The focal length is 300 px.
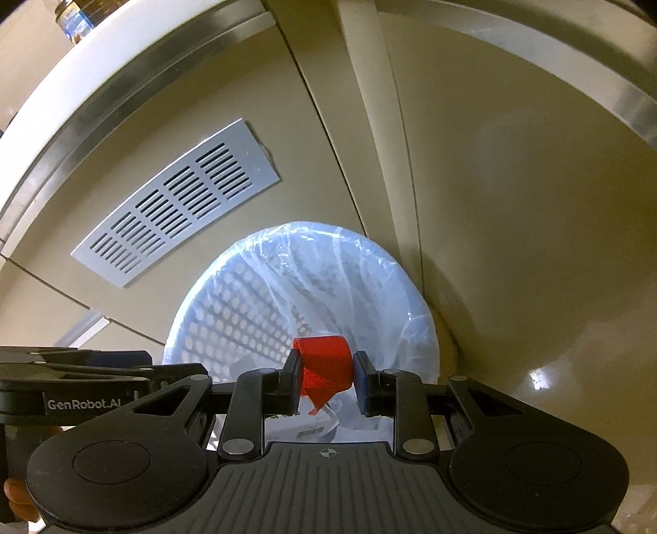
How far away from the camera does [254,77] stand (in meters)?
0.199

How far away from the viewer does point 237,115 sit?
0.221 metres

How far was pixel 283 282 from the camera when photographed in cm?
33.3

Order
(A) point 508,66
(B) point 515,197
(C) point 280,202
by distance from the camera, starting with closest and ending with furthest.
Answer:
1. (A) point 508,66
2. (B) point 515,197
3. (C) point 280,202

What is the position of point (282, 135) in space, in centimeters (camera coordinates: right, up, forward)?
(-3.9, 13.5, 25.4)

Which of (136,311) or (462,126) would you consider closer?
(462,126)

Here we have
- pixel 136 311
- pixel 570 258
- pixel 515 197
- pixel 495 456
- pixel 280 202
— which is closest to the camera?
pixel 495 456

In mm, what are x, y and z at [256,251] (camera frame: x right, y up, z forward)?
(-69, 32, 301)

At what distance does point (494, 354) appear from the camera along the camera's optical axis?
0.839ft

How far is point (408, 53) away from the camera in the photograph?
5.21 inches

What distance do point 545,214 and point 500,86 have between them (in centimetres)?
5.8

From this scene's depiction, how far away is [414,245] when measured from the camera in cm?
37.7

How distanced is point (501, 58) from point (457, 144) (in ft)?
0.251

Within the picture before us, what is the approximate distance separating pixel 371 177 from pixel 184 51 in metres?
0.242

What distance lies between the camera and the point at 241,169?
0.874 feet

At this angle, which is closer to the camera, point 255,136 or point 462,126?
point 462,126

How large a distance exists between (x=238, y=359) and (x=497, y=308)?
0.928 ft

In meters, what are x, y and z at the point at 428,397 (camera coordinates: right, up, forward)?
(0.031, -0.035, 0.085)

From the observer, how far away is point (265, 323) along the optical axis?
14.53 inches

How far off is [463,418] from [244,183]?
275mm

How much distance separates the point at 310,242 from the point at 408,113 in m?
0.148

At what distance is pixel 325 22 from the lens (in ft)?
0.581

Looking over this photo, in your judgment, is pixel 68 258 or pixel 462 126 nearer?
pixel 462 126
